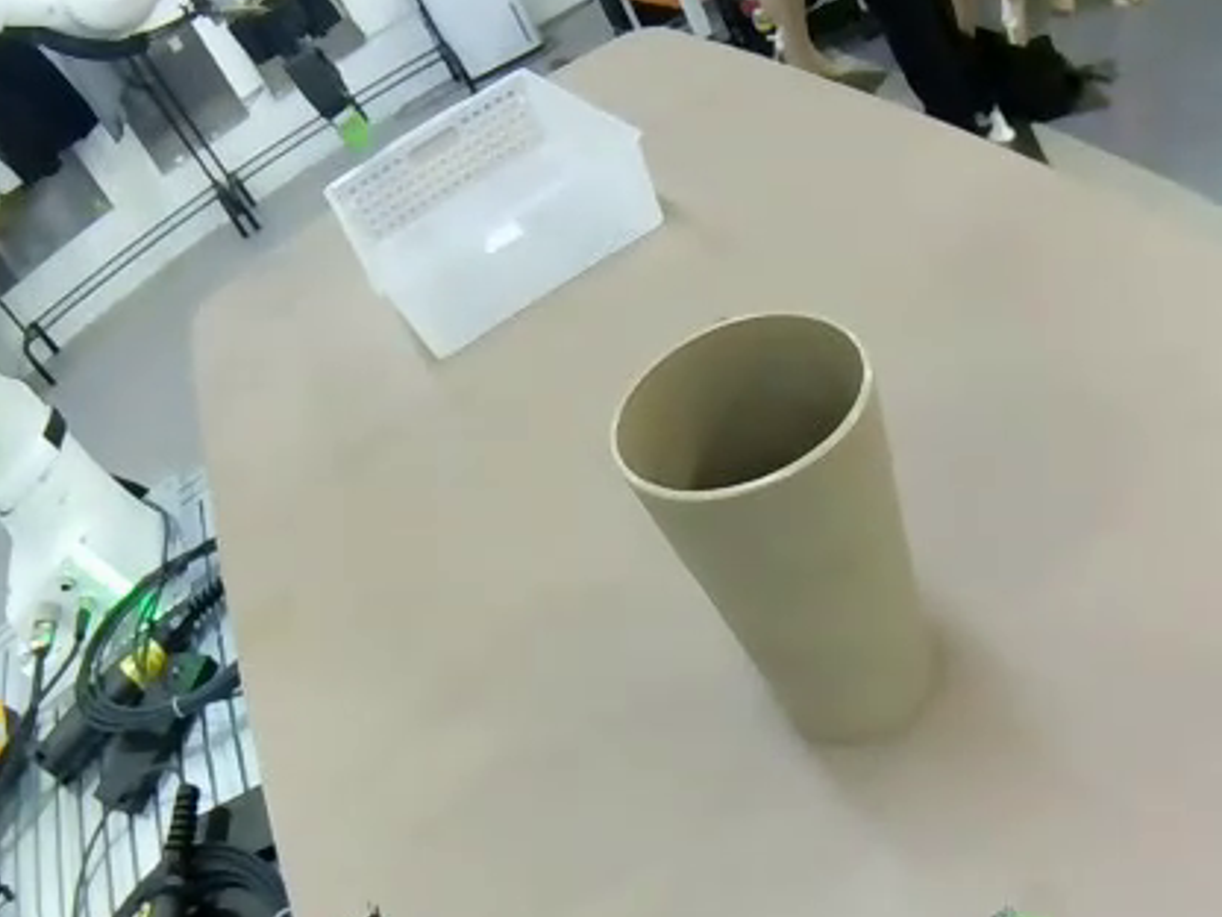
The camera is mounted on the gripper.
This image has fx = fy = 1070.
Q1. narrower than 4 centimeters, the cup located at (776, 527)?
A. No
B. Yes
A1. A. No

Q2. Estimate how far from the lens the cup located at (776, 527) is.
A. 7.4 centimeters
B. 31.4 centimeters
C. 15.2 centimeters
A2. B. 31.4 centimeters

